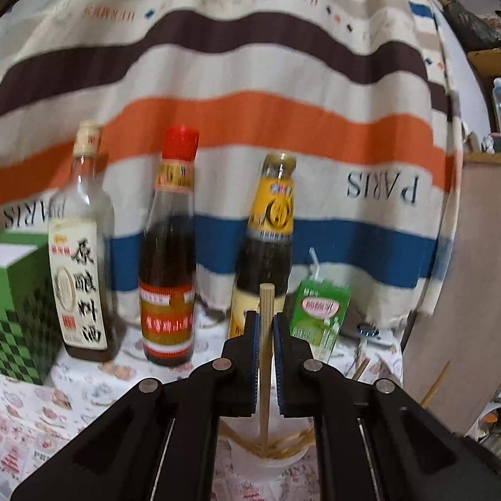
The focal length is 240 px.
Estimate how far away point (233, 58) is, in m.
0.197
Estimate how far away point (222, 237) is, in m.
0.251
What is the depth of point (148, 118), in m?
0.187
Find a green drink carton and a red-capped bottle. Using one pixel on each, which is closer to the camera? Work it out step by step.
Green drink carton: pixel (321, 306), depth ≈ 27.8 cm
Red-capped bottle: pixel (167, 270), depth ≈ 21.4 cm
Depths: 21.4 < 27.8
Closer to the camera: red-capped bottle
